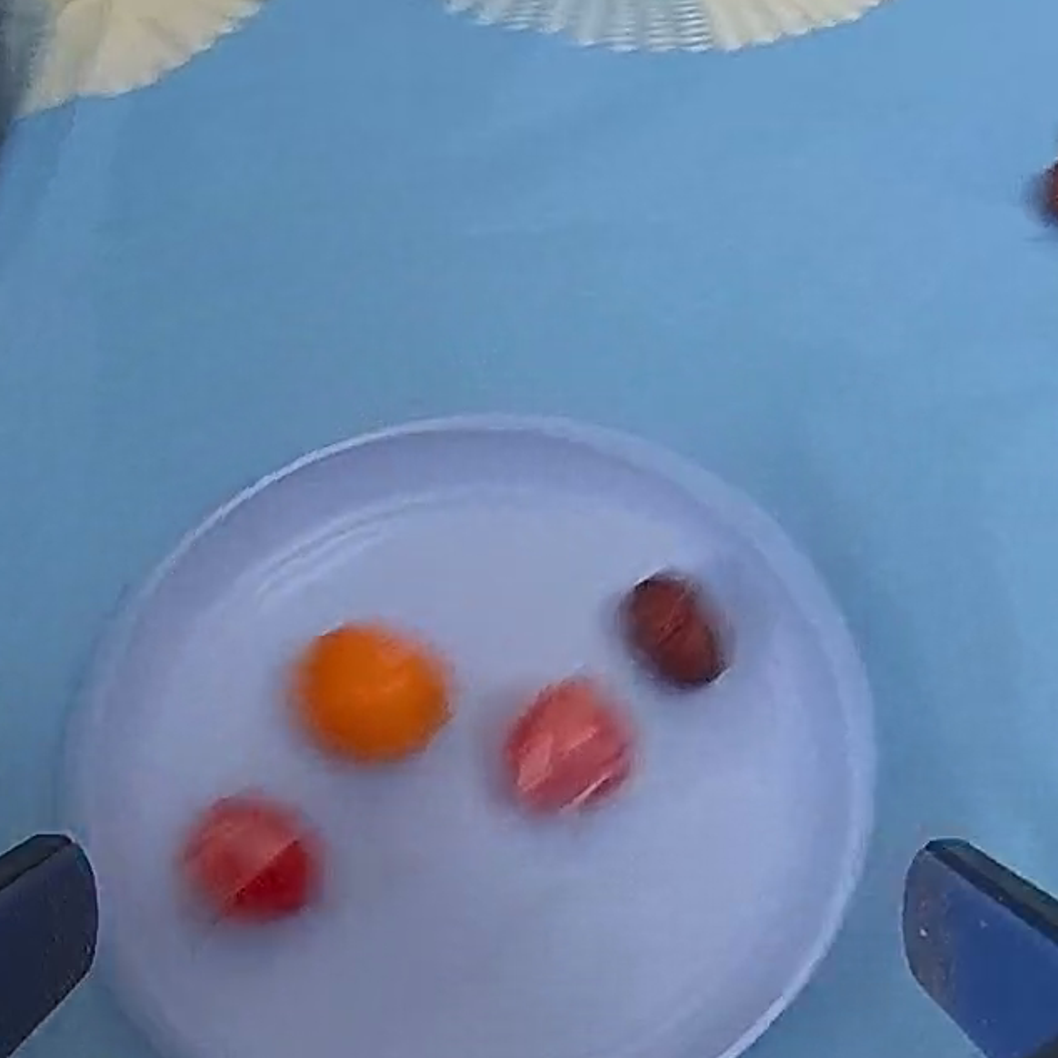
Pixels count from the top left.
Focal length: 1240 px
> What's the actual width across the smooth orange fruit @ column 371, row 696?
around 0.039 m
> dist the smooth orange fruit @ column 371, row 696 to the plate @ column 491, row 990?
around 0.080 m
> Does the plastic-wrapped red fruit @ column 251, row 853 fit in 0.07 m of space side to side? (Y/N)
Y
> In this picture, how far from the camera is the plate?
around 0.291 m
